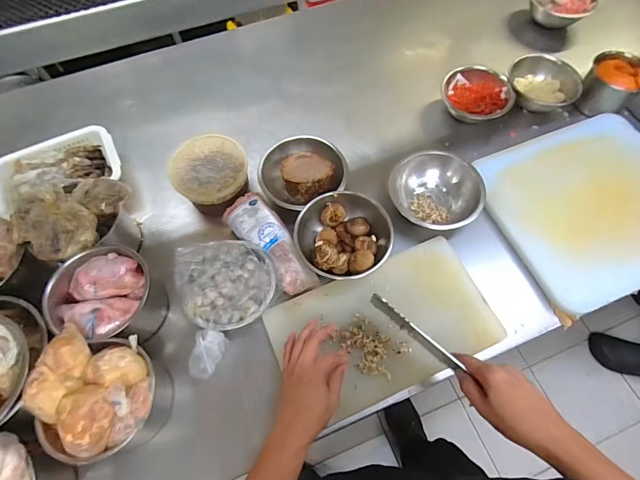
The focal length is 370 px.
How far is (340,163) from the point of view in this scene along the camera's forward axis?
0.738 metres

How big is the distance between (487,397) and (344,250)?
32.7 centimetres

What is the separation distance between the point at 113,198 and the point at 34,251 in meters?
0.145

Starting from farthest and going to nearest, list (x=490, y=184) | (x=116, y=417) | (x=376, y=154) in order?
1. (x=376, y=154)
2. (x=490, y=184)
3. (x=116, y=417)

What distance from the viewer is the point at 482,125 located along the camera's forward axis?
0.813 metres

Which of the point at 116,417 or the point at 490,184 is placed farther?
the point at 490,184

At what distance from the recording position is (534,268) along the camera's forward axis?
67.6 cm

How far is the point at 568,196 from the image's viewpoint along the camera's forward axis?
0.699 metres

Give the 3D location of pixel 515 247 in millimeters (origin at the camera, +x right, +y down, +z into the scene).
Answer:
(370, 14, 694)

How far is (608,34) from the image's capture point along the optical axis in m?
0.961

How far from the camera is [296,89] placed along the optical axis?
0.868 metres

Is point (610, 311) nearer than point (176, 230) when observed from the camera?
No

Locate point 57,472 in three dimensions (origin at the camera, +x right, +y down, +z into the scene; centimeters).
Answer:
(-36.8, 32.7, 51.3)

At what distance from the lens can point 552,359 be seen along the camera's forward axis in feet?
4.620

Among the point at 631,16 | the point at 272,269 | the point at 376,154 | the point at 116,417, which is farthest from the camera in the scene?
the point at 631,16

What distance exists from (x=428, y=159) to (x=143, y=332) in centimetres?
60.1

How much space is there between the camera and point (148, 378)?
512 millimetres

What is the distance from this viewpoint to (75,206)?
578 mm

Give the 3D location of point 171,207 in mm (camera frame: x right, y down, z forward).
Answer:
(-316, -69, 780)

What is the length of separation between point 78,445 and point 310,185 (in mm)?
519

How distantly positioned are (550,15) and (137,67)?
104.5cm

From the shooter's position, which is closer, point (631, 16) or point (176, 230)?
point (176, 230)

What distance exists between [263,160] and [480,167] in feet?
1.428
